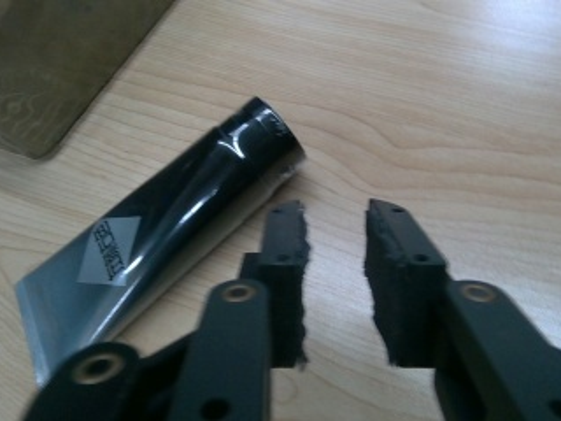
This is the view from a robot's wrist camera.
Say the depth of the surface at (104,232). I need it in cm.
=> 17.0
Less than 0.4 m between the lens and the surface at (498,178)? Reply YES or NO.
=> YES
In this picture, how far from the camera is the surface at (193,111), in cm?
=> 22.3
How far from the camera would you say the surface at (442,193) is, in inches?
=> 6.6
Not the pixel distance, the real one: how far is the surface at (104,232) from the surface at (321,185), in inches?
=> 3.9
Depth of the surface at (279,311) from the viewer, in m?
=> 0.076
